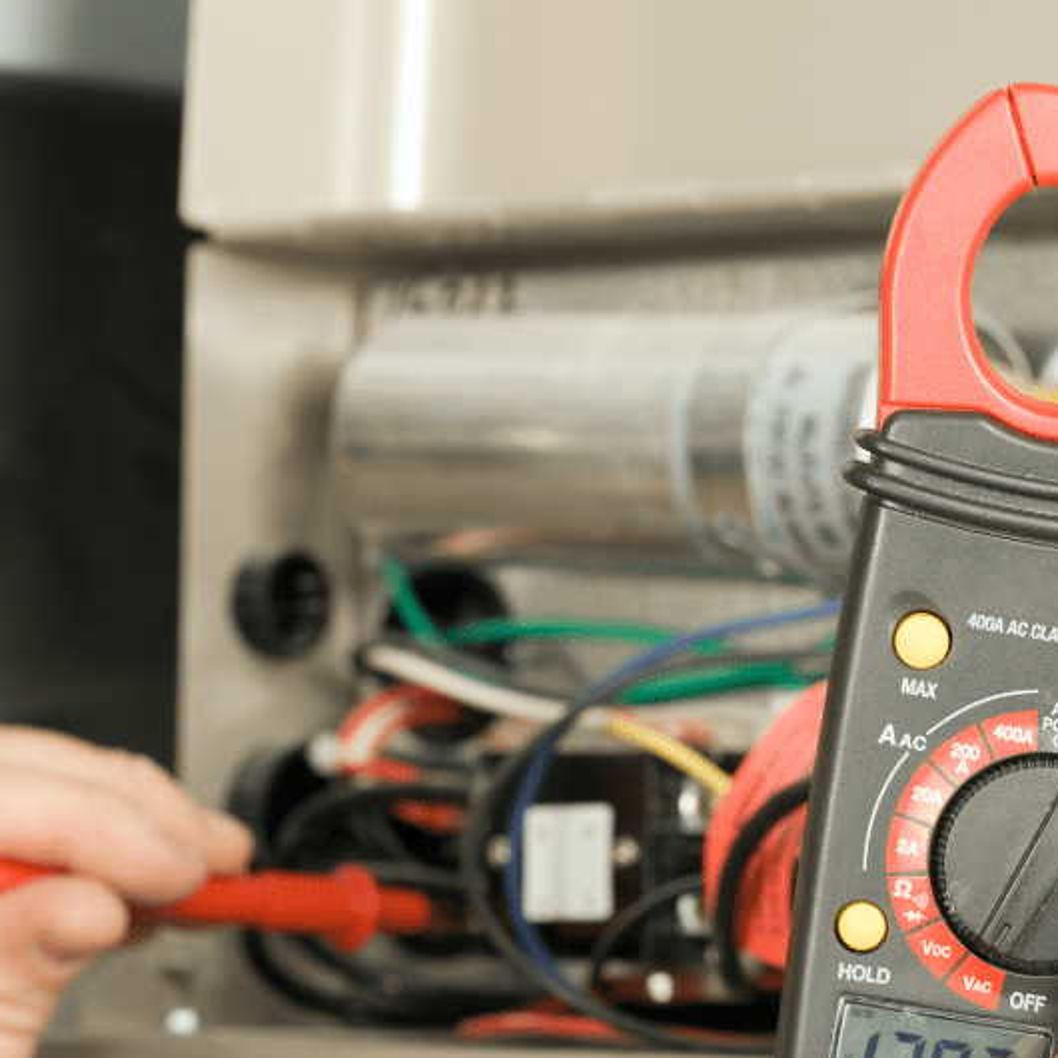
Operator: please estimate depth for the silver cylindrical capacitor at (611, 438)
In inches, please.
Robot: Close to 22.1 in.
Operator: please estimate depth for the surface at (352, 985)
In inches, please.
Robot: Close to 23.0 in.
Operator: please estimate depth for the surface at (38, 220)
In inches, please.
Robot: Close to 23.4 in.
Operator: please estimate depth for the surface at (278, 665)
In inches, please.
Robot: Close to 23.6 in.
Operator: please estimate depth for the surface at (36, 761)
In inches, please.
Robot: Close to 19.5 in.
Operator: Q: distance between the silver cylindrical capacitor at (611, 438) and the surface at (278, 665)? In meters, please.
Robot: Close to 0.097 m.
